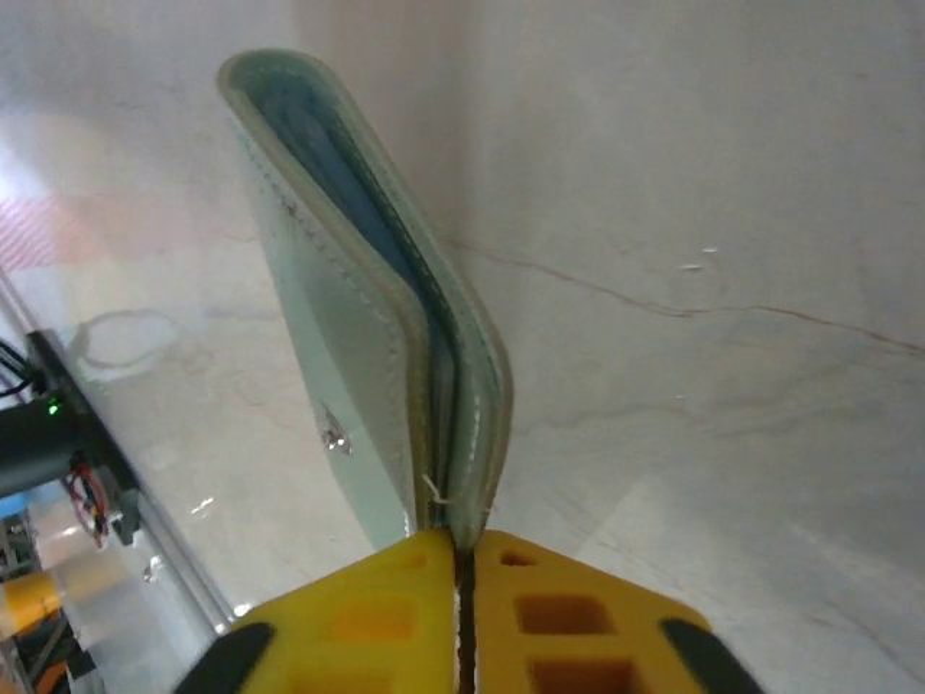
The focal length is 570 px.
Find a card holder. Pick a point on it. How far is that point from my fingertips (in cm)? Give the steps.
Where the fingertips would meet: pixel (465, 563), depth: about 9.3 cm
Card holder: pixel (399, 350), depth: about 8.5 cm
Forward = object depth - fingertip depth = 8.5 - 9.3 = -0.8 cm
Right of the fingertips: about -1.0 cm
Down from the fingertips: about -3.5 cm
Distance = sqrt(forward^2 + right^2 + down^2) = sqrt((-0.8)^2 + (-1.0)^2 + (-3.5)^2) = 3.7 cm
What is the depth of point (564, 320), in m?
0.12
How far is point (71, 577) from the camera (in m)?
0.69
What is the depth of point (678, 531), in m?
0.11
